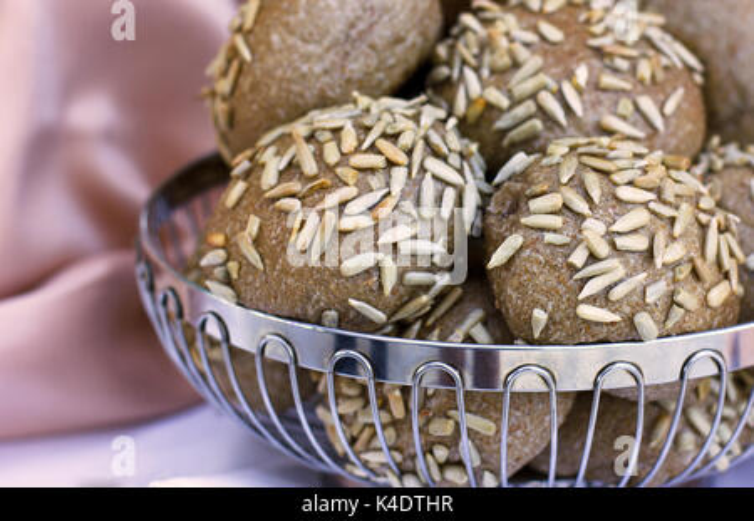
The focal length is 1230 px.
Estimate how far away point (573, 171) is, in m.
0.308
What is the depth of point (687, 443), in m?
0.332
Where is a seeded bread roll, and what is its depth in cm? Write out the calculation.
Position in the image: (347, 216)
Edge pixels: (203, 277), (481, 163)
Size in pixels = √((481 - 203)² + (277 - 163)²) = 300 px
Physical size ≈ 7.6 cm
Distance = focal length × physical size / size in pixels = 1230 × 7.6 / 300 = 31.2 cm
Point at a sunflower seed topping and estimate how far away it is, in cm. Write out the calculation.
Position in the image: (597, 314)
Edge pixels: (577, 309), (620, 320)
Size in pixels = √((620 - 577)² + (320 - 309)²) = 44 px
Physical size ≈ 1.1 cm
Distance = focal length × physical size / size in pixels = 1230 × 1.1 / 44 = 30.8 cm
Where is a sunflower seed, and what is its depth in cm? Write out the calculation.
Position in the image: (421, 247)
Edge pixels: (399, 247), (444, 248)
Size in pixels = √((444 - 399)² + (248 - 247)²) = 45 px
Physical size ≈ 1.1 cm
Distance = focal length × physical size / size in pixels = 1230 × 1.1 / 45 = 30.1 cm
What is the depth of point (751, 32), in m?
0.354
